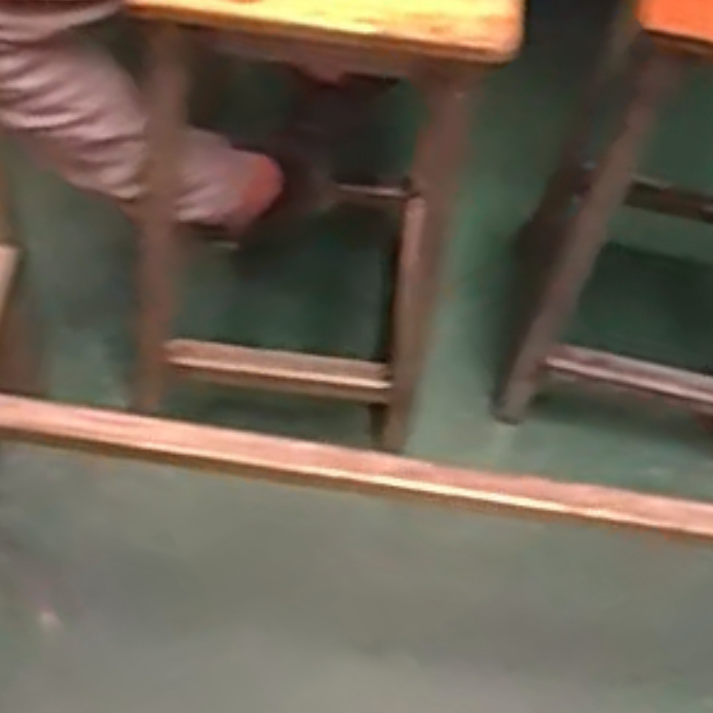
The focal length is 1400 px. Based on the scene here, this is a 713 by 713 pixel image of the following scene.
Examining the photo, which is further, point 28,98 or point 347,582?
point 347,582

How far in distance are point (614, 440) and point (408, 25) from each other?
0.669 metres

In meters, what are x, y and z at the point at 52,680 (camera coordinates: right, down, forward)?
(-0.313, 0.334, 1.434)

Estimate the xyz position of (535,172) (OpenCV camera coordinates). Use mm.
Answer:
(209, -213, 1638)

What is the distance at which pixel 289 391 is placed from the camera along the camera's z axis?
1512 mm

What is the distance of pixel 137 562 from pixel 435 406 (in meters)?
0.375

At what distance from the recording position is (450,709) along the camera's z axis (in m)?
1.434

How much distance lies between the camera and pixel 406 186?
160.8cm

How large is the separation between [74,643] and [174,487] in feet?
0.634

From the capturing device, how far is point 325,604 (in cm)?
148.2

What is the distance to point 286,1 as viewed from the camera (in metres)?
1.109

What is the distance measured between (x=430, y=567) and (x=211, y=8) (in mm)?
654

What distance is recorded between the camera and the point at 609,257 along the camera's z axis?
1.788 metres

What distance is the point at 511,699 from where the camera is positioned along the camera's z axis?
144.2 centimetres

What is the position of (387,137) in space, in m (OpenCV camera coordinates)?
(0.035, -0.243, 1.583)

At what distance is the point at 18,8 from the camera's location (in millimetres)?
1107

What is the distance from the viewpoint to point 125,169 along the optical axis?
1308 mm

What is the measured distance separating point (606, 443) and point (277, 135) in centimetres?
51.7

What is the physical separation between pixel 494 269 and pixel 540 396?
6.32 inches
